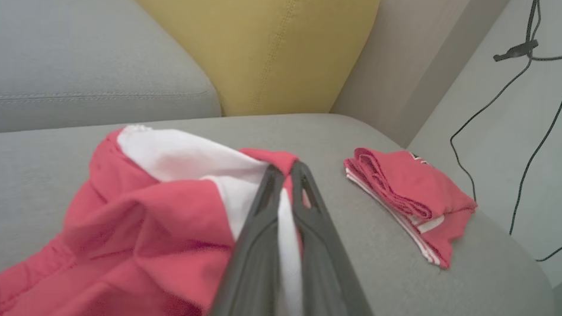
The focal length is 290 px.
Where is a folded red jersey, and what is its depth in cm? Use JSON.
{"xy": [411, 192], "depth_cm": 37.6}
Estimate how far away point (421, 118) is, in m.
0.846
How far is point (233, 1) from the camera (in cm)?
59.5
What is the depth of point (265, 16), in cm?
54.4
